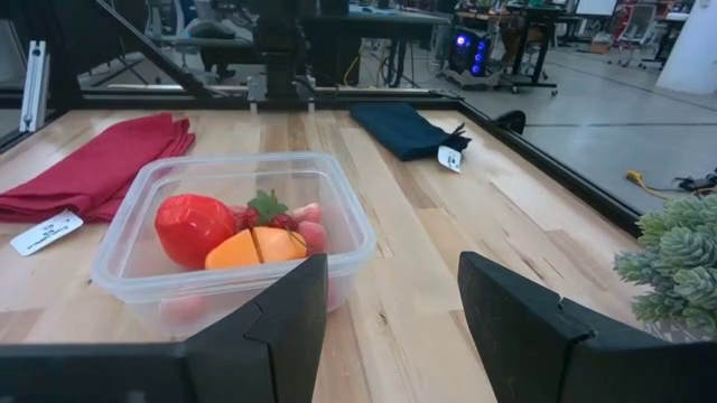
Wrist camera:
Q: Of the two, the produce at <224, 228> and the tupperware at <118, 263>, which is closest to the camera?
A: The tupperware
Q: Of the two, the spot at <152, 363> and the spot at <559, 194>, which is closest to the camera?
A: The spot at <152, 363>
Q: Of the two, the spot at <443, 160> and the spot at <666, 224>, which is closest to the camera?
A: The spot at <666, 224>
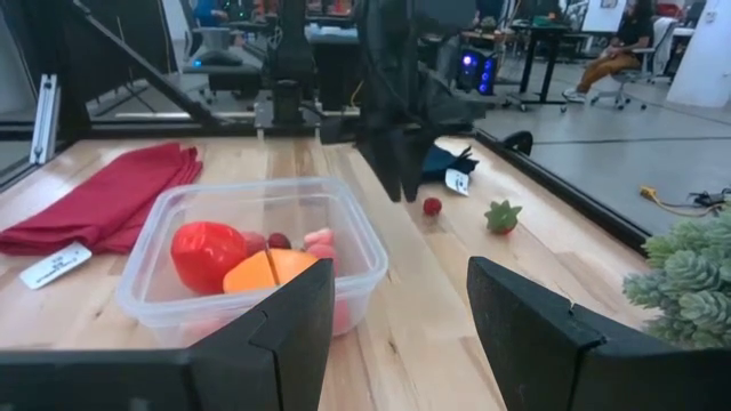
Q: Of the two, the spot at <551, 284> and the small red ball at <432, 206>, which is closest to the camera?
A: The spot at <551, 284>
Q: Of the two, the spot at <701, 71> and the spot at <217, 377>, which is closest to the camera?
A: The spot at <217, 377>
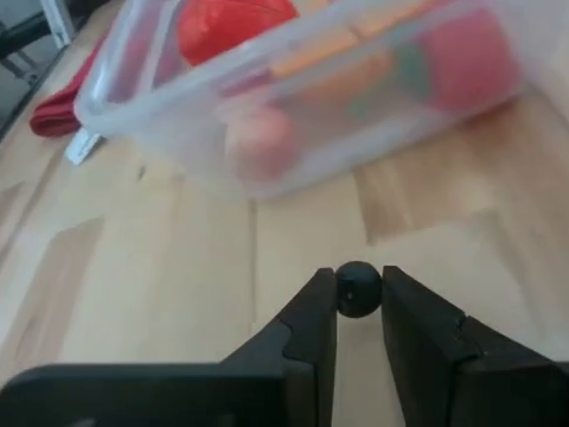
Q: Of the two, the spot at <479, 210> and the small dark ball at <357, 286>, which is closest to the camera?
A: The small dark ball at <357, 286>
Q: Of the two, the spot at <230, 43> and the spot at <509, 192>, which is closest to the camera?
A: The spot at <509, 192>
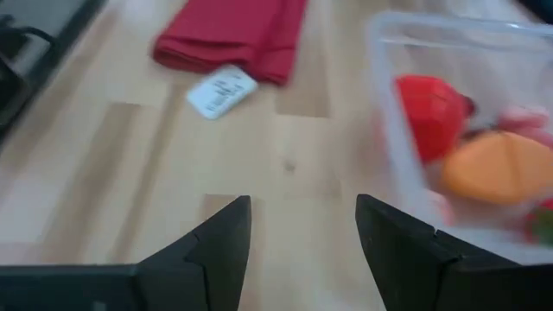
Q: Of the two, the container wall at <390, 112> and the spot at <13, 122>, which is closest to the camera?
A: The container wall at <390, 112>
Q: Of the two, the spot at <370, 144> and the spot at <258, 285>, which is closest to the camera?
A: The spot at <258, 285>
